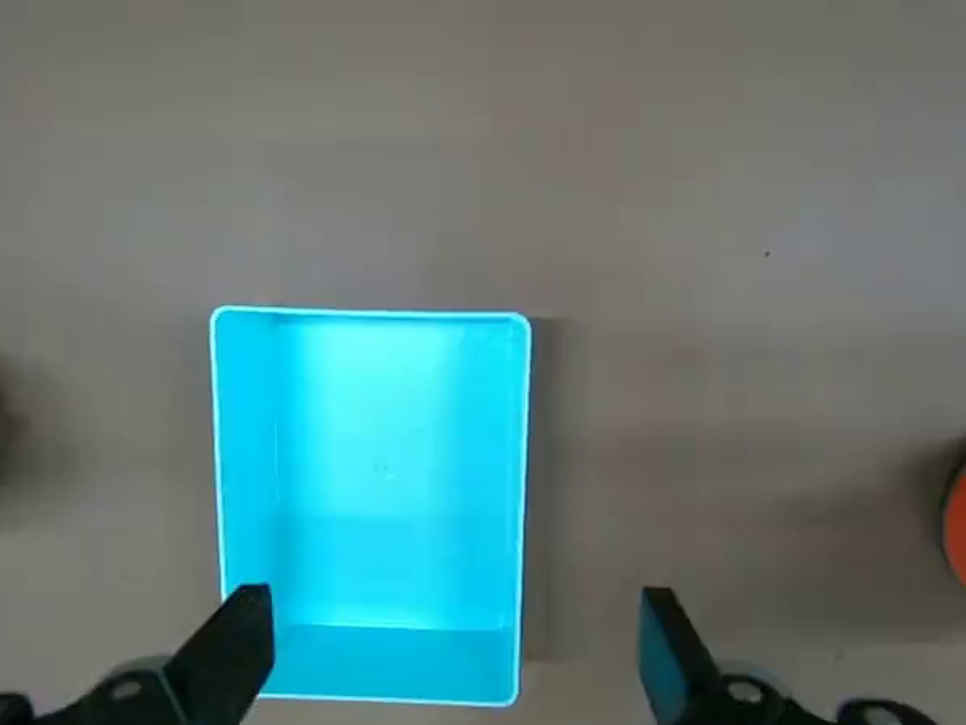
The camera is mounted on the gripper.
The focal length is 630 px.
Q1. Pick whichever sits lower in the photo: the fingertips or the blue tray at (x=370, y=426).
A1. the fingertips

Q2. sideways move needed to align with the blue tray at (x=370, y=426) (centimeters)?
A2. 11 centimeters left

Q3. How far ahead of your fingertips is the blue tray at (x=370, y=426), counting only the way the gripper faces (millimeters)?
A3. approx. 421 millimeters

